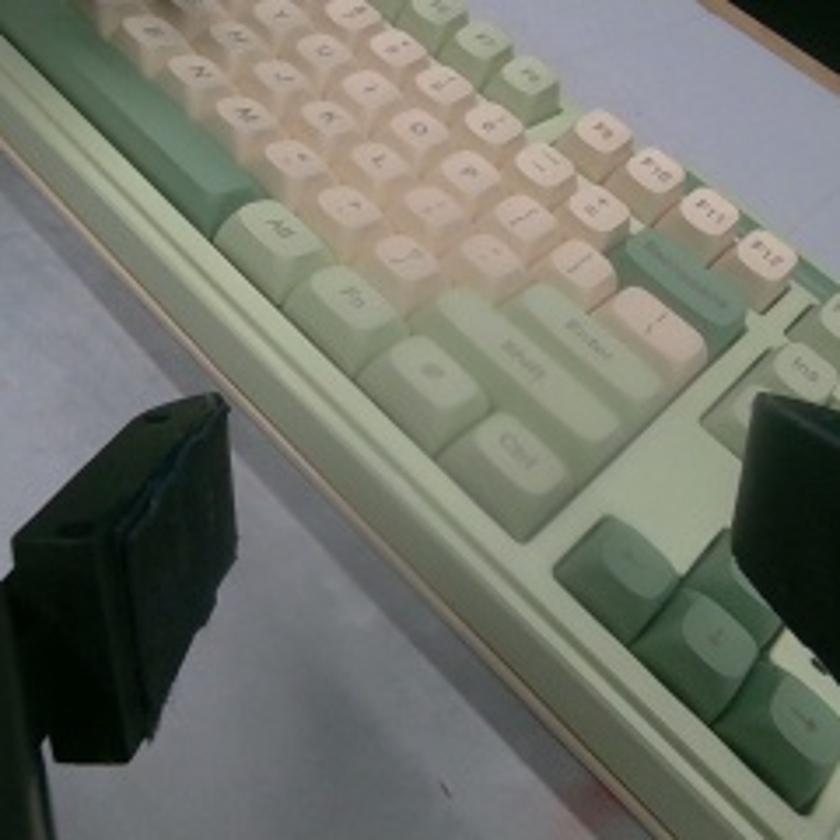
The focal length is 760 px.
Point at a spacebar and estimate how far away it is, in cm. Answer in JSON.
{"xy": [124, 106], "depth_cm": 17.5}
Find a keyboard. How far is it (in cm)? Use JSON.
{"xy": [495, 309], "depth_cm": 17.5}
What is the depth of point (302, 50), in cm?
20.7
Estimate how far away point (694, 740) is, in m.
0.129
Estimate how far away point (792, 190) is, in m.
0.314
